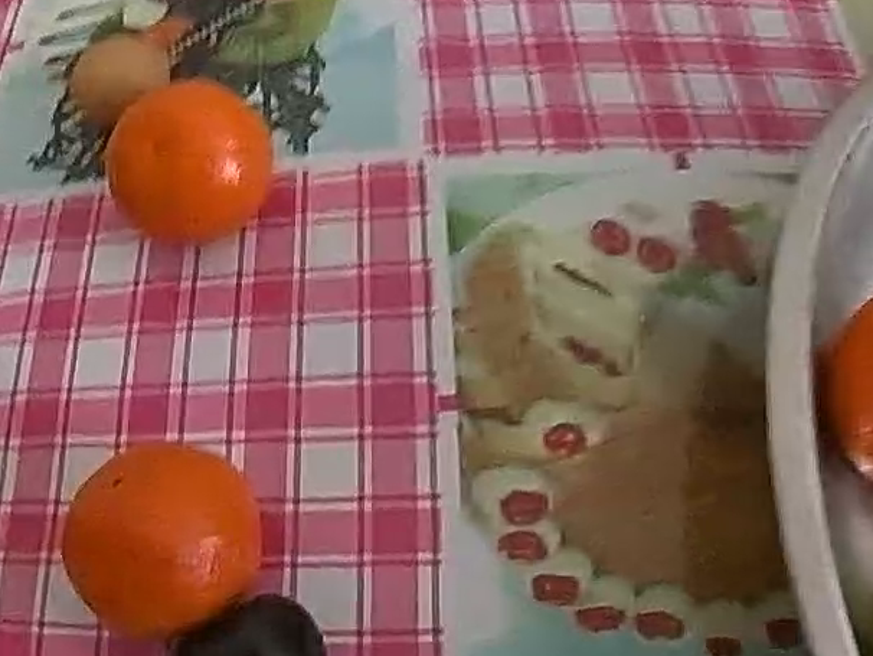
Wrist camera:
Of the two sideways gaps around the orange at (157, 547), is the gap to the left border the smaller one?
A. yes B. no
A
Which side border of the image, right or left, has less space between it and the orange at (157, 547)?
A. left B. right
A
